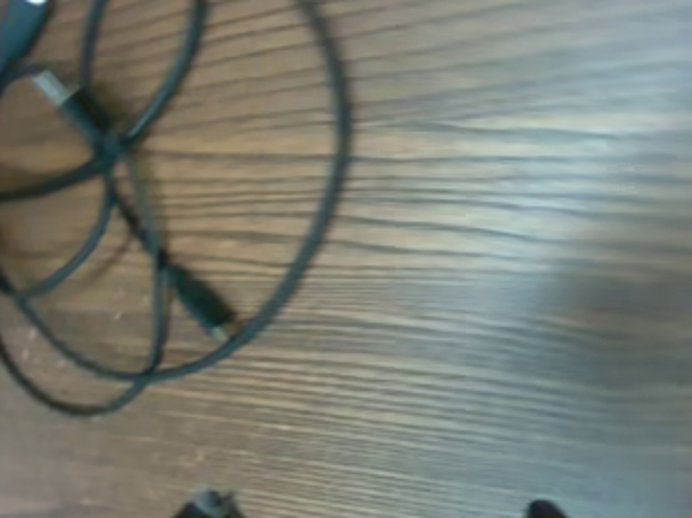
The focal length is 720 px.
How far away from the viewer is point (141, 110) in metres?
0.297

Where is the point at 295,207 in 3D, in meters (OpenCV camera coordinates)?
(-0.019, -0.020, 0.275)

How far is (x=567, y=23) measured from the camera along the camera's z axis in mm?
231

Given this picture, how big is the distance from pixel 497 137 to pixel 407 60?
0.139 ft

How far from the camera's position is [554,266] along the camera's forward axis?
0.789ft

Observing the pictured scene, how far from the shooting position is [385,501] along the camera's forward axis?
273 millimetres

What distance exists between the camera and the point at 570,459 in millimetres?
245

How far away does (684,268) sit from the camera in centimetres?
22.5

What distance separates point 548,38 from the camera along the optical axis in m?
0.234

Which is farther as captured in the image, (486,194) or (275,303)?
(275,303)

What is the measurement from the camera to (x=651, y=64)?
22.3cm

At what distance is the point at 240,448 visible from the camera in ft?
0.970

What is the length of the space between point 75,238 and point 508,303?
0.188 m

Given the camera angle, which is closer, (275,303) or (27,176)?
(275,303)

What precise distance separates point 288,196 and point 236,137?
0.105 ft

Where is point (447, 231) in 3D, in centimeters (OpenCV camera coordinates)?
(3.6, -1.0, 25.4)

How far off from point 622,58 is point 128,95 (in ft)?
0.630

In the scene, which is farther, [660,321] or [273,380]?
[273,380]

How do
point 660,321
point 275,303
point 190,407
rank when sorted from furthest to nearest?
point 190,407, point 275,303, point 660,321

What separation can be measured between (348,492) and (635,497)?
0.108 metres

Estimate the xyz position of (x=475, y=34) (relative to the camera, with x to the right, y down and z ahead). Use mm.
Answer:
(45, -77, 243)

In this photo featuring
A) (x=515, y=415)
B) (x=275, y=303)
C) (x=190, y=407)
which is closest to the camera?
(x=515, y=415)

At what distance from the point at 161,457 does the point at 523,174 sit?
19.4cm
